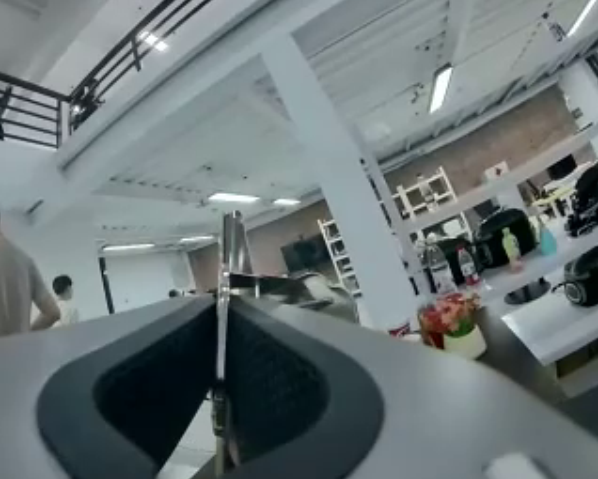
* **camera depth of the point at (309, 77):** 4 ft
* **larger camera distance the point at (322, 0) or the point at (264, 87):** The point at (264, 87)
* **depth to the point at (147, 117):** 5 ft
